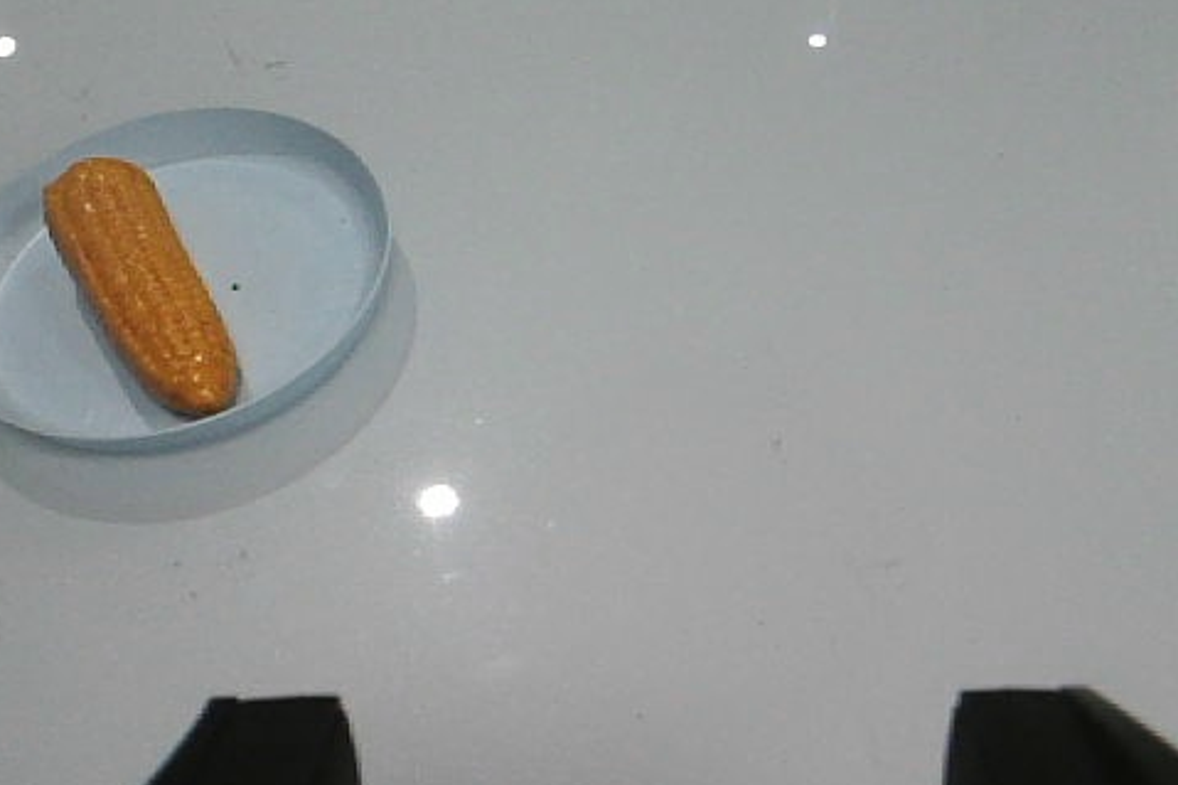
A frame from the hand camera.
> What's the minimum gripper opening that fits around the corn? A rough figure will do.
Roughly 38mm.
